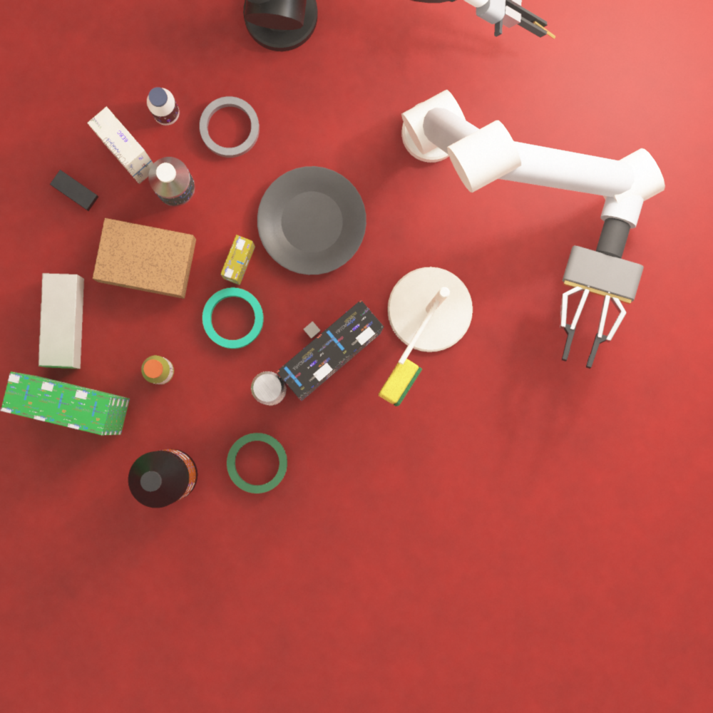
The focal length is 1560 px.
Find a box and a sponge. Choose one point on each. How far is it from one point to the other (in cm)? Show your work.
Box: pixel (65, 404), depth ≈ 243.7 cm
Sponge: pixel (400, 382), depth ≈ 237.7 cm
Offset in the image plane ≈ 52.2 cm
Depth offset = 243.7 − 237.7 = 6.0 cm
Distance = √(offset in the image plane² + depth offset²) = √(52.2² + 6.0²) = 52.5 cm
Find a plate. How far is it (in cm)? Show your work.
Position in the image: (311, 220)
Edges: (257, 220), (366, 220)
Apparent size = 366 − 257 = 109 px
True size ≈ 18.4 cm
Depth = focal length × true size ÷ apparent size = 1560 × 18.4 ÷ 109 = 263.3 cm
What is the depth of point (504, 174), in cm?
231.4
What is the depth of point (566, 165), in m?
2.39
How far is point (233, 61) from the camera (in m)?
2.69
